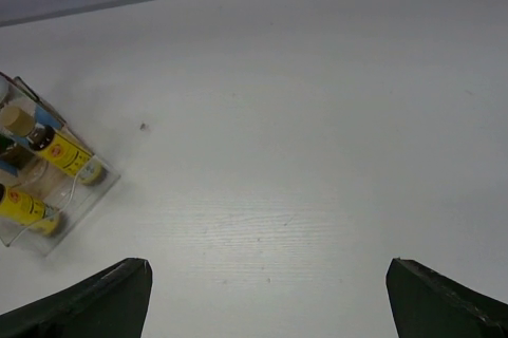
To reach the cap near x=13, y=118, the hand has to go left.
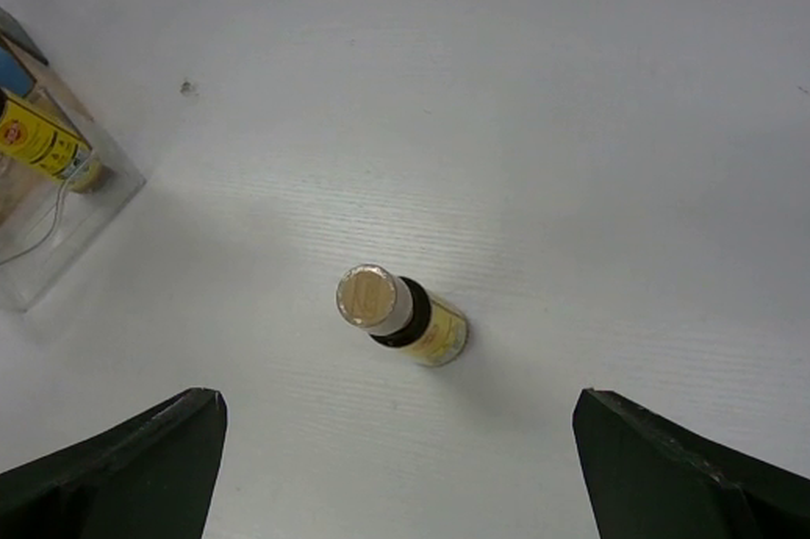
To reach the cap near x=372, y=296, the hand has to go left.
